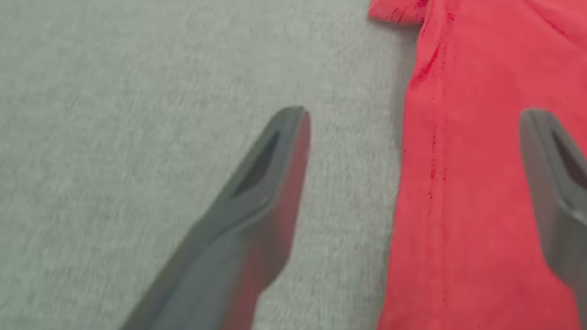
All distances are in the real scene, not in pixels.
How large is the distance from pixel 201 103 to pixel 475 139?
0.365 feet

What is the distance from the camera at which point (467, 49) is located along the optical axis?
0.232m

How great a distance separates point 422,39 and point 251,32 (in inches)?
3.25

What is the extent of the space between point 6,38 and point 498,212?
0.684 ft

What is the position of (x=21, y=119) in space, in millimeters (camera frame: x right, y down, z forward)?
(-96, -17, 207)

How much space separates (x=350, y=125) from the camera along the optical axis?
220mm

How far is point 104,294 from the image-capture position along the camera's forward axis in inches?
6.62

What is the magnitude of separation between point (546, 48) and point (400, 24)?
0.260 feet

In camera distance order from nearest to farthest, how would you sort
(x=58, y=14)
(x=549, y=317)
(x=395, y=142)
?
(x=549, y=317), (x=395, y=142), (x=58, y=14)

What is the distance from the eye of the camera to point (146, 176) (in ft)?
0.640

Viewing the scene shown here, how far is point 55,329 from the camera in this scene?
161 mm

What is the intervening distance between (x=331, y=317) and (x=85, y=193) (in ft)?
0.294

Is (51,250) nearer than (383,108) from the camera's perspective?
Yes

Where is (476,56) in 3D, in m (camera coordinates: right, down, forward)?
(0.083, -0.050, 0.230)

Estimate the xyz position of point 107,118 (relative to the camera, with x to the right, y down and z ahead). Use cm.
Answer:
(-6.8, -1.8, 21.1)

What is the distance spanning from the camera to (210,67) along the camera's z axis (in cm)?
23.5

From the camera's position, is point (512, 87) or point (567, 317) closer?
point (567, 317)

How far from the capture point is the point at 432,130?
210 millimetres

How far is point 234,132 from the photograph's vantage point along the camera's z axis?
0.694 feet

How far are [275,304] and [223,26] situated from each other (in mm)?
142

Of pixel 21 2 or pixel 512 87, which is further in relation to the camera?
pixel 21 2

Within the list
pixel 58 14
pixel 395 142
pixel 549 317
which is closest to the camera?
pixel 549 317

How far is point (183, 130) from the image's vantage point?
210 mm
